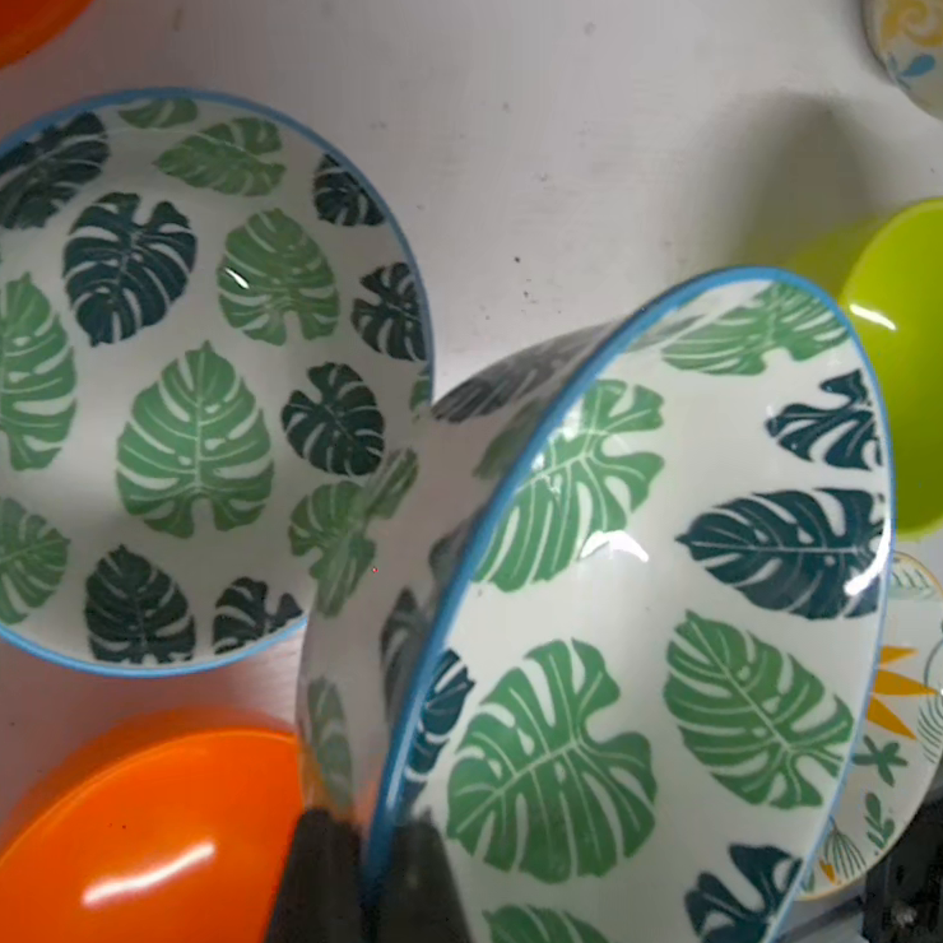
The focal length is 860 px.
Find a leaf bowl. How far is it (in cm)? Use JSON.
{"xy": [154, 325], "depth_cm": 22.5}
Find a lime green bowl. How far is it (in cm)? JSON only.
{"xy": [919, 272], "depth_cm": 30.8}
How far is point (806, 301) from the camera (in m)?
0.125
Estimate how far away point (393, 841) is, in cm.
8.8
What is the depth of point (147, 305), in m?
0.223
